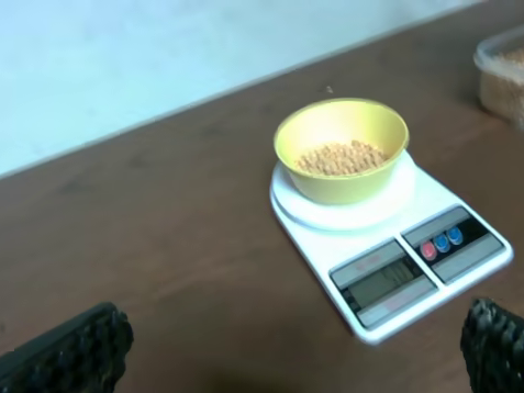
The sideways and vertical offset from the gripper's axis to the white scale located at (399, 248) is 3.4 inches to the right and 3.8 inches down.
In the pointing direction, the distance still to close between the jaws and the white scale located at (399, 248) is 7.1 inches.
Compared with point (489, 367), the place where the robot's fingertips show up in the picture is higher.
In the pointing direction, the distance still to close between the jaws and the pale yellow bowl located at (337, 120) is 11.7 inches.
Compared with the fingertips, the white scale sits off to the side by 3.4 inches to the right.
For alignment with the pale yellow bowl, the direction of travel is right.
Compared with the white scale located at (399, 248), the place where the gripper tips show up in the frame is lower.
